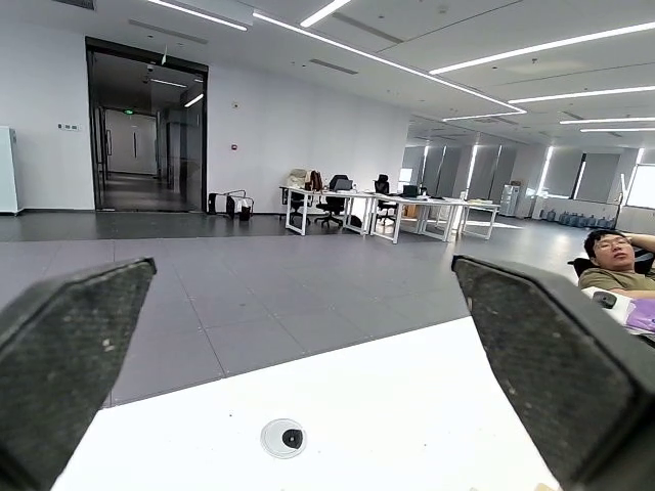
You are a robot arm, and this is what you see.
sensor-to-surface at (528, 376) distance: 6.6 centimetres
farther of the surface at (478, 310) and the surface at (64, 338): The surface at (478, 310)
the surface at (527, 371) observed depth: 6.6 centimetres
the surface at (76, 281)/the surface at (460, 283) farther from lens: The surface at (460, 283)
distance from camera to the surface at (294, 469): 36.5 centimetres
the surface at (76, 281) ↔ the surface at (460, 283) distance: 9.7 centimetres
